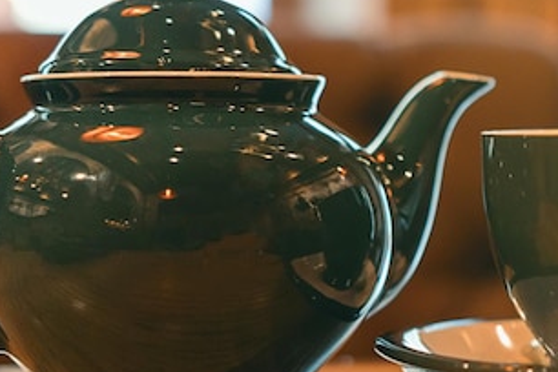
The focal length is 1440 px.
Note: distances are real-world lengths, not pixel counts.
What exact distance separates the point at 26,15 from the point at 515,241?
1931 mm

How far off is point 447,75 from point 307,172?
5.5 inches

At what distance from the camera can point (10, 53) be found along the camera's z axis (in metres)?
1.06

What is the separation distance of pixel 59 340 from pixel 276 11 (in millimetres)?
2027

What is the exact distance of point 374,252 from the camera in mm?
569

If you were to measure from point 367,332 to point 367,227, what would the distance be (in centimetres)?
58

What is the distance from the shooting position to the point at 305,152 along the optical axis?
55 cm

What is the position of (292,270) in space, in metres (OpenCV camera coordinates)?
(0.01, 0.03, 0.54)

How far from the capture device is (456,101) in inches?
25.8

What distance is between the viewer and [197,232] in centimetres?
52

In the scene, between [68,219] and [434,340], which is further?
[434,340]

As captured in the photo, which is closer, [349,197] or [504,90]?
[349,197]

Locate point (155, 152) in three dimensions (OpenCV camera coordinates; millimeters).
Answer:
(-45, -12, 530)

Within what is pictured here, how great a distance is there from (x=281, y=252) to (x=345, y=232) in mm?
32

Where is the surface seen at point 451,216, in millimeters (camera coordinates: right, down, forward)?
(137, 24, 1149)

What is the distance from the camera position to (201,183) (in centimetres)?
53

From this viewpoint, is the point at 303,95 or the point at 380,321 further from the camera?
the point at 380,321

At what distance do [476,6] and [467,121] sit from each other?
44.3 inches

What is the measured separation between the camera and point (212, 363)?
54 cm

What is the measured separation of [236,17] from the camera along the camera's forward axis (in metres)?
0.59

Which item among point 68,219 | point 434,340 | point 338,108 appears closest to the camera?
point 68,219

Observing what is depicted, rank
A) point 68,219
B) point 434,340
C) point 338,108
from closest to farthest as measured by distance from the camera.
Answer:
point 68,219, point 434,340, point 338,108

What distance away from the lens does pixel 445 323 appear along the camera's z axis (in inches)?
26.4
